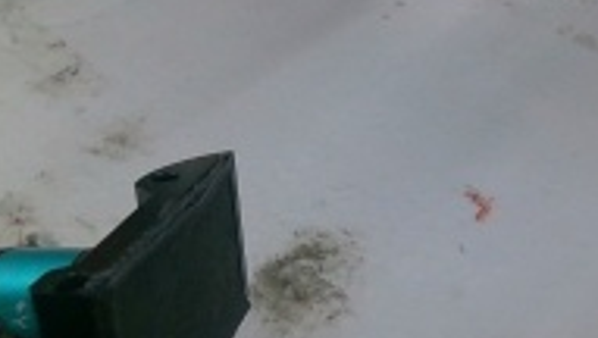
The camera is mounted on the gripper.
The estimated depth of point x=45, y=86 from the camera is 234 millimeters.
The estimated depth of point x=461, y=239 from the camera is 180 millimeters.
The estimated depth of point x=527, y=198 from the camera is 188 millimeters.
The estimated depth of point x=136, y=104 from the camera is 225 millimeters.
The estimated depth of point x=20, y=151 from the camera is 215 millimeters.
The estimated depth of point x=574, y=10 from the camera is 250 millimeters.
